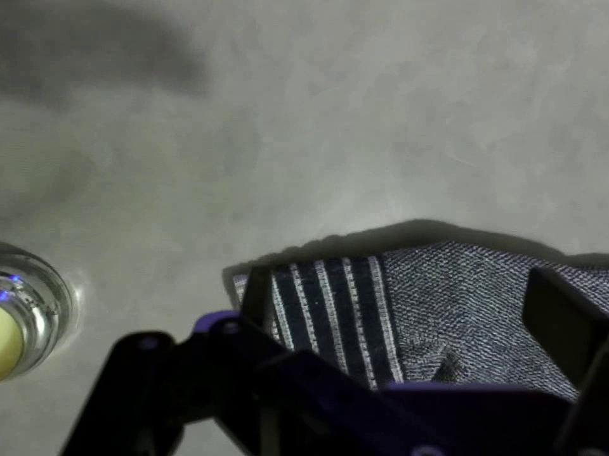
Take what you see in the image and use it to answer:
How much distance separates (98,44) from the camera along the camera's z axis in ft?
1.018

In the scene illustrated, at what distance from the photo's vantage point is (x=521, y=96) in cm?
37.5

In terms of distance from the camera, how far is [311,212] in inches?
14.18

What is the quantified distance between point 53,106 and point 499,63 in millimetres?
329

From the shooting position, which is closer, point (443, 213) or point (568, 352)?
point (568, 352)

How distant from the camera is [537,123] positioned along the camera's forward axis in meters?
0.383

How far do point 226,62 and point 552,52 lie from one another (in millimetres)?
261

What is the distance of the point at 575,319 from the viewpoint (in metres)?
0.129

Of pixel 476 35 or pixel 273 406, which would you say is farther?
pixel 476 35

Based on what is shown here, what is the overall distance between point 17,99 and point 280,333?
24.1 centimetres

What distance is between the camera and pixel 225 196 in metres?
0.345

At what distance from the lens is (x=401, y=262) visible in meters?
0.341

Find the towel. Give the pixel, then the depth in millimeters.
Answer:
(466,304), 345 millimeters

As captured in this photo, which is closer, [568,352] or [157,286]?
[568,352]

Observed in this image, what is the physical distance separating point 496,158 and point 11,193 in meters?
0.363

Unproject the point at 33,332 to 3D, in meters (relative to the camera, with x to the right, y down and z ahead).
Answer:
(-0.159, 0.062, 0.276)

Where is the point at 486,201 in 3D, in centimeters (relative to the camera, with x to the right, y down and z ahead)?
(15.3, -2.3, 38.8)

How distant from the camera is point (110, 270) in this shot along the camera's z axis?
339 mm
